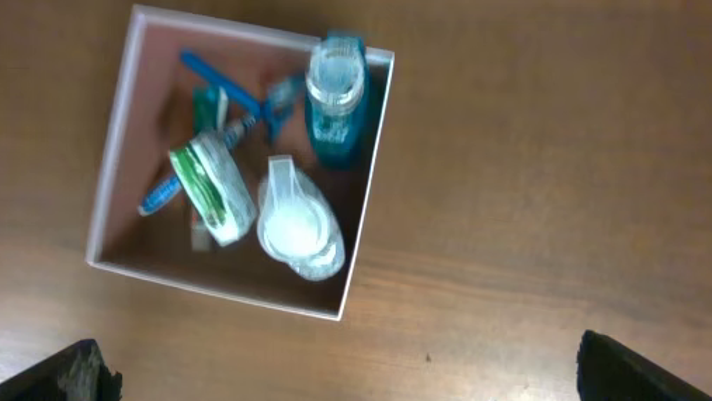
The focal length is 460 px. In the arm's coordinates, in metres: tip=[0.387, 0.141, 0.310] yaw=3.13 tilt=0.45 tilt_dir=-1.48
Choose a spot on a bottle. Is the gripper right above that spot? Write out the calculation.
Bottle: pixel (301, 237)
Where the gripper would land: (339, 255)
Offset right in the picture ≈ -0.021 m
Offset up in the picture ≈ 0.016 m
Picture right, in the arm's axes = (cos(yaw), sin(yaw)) = (cos(3.13), sin(3.13)) = (-1.000, 0.012)
Picture up, in the arm's axes = (-sin(yaw), cos(yaw)) = (-0.012, -1.000)
Move = offset right × picture right + offset up × picture up = -0.021 × (-1.000, 0.012) + 0.016 × (-0.012, -1.000) = (0.021, -0.016) m
Target = tip + move = (0.387, 0.141) + (0.021, -0.016) = (0.408, 0.125) m
Length of the move = √(0.021² + (-0.016)²) = 0.026 m
Lined up (within 0.02 m)? 0.026 ≥ 0.02, so no
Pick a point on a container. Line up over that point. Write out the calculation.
Container: pixel (138, 246)
Where the gripper would land: (339, 255)
Offset right in the picture ≈ -0.181 m
Offset up in the picture ≈ -0.004 m
Picture right, in the arm's axes = (cos(yaw), sin(yaw)) = (cos(3.13), sin(3.13)) = (-1.000, 0.012)
Picture up, in the arm's axes = (-sin(yaw), cos(yaw)) = (-0.012, -1.000)
Move = offset right × picture right + offset up × picture up = -0.181 × (-1.000, 0.012) + (-0.004) × (-0.012, -1.000) = (0.181, 0.002) m
Target = tip + move = (0.387, 0.141) + (0.181, 0.002) = (0.568, 0.143) m
Length of the move = √(0.181² + 0.002²) = 0.181 m
Lined up before moving (within 0.02 m)? 0.181 ≥ 0.02, so no
